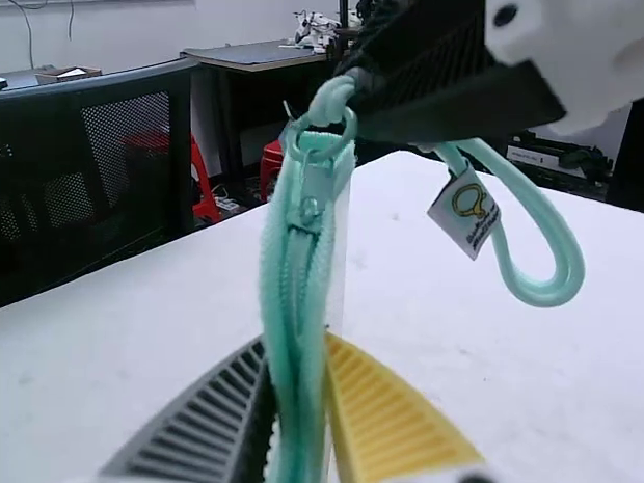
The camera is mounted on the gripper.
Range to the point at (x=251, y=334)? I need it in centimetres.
41.6 centimetres.
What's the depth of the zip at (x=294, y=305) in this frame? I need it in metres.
0.114 metres.
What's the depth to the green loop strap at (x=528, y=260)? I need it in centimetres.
50.1 centimetres.
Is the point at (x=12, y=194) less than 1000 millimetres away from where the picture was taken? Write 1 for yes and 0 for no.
1
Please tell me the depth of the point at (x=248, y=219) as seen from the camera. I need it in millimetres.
614 millimetres.
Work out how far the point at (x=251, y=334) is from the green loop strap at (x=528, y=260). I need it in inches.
11.9 inches.
